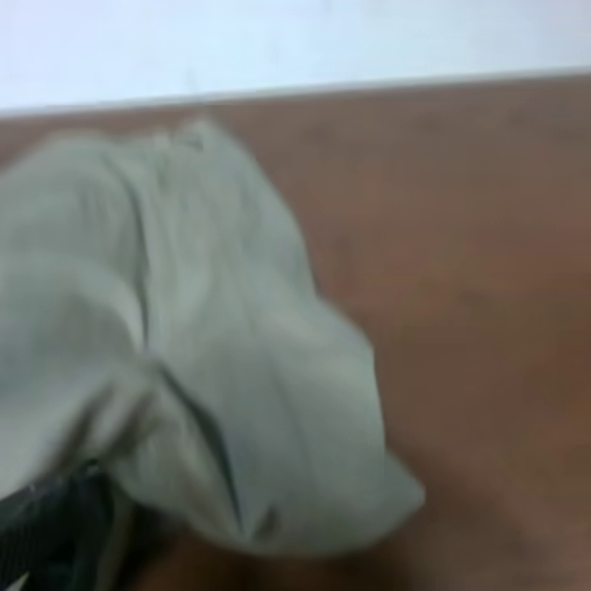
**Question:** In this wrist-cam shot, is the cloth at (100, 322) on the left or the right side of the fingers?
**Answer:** Pretty sure it's left.

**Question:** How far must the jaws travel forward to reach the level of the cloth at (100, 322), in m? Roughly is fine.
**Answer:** 0.12 meters forward.

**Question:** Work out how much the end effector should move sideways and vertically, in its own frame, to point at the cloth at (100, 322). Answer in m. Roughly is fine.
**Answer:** Go 0.11 meters left and 0.03 meters down.

